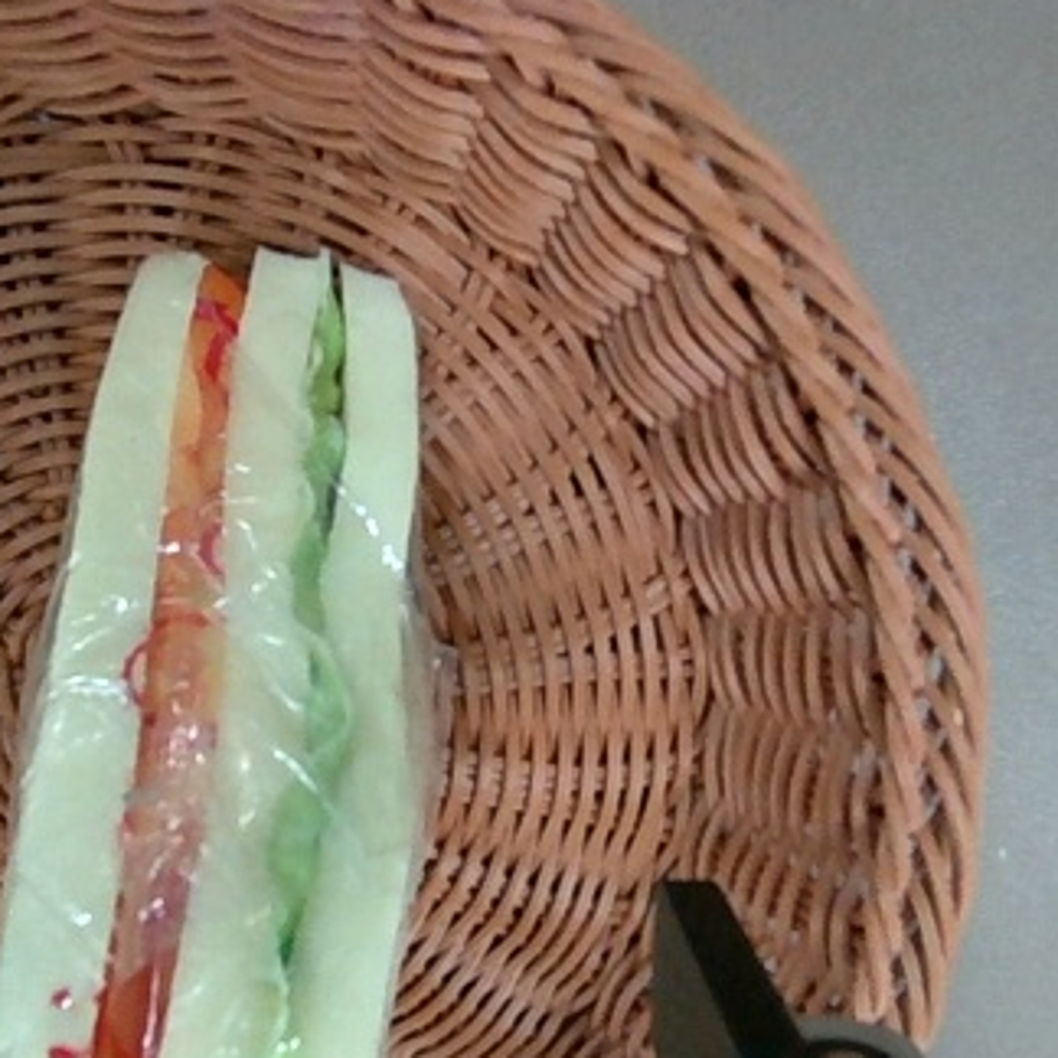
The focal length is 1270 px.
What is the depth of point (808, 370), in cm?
18.9
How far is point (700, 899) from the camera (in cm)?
14.9
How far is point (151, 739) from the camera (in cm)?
15.5
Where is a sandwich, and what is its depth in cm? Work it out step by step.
Position in the image: (223, 772)
Edges: (25, 748), (423, 806)
Apparent size = √((423 − 25)² + (806 − 748)²) = 402 px
Actual size ≈ 5.0 cm
Distance = focal length × actual size / apparent size = 1270 × 5.0 / 402 = 15.8 cm
